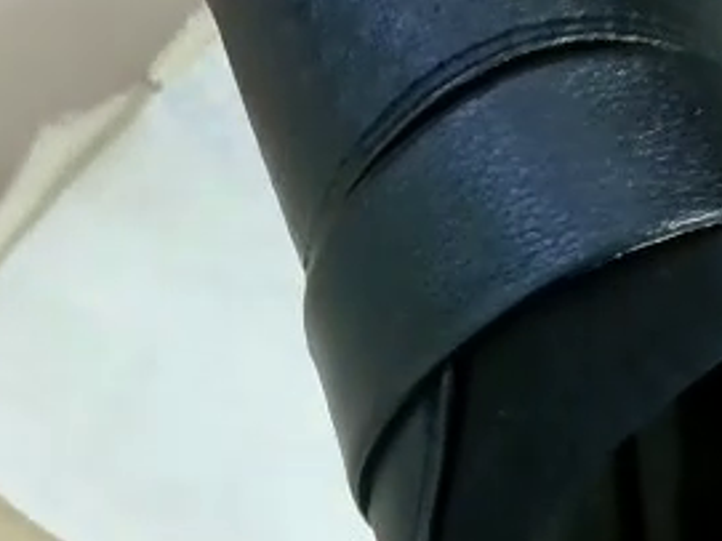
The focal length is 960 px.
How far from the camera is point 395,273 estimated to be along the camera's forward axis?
0.10 meters

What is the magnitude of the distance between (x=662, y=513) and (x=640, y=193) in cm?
5.9

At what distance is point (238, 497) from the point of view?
0.34 meters

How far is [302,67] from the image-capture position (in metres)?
0.12

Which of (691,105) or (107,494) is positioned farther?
(107,494)

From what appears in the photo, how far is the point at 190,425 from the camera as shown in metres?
0.33

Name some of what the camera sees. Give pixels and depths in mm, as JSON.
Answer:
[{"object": "black leather shoe", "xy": [499, 57], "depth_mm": 106}]

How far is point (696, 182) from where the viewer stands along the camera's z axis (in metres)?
0.10

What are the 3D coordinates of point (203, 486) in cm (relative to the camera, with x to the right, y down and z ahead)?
(-5.8, 7.9, 34.5)

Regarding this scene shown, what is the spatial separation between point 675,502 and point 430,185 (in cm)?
6.3

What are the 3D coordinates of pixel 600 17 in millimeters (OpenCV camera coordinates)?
(28, -30, 107)

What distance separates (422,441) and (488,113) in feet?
0.12

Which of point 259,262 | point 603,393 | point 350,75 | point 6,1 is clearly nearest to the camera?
point 603,393

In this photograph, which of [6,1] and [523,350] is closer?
[523,350]

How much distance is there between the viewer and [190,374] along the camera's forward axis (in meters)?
0.32

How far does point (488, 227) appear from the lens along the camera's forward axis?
0.10m

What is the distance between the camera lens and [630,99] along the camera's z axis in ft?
0.33

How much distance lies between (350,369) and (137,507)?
279mm
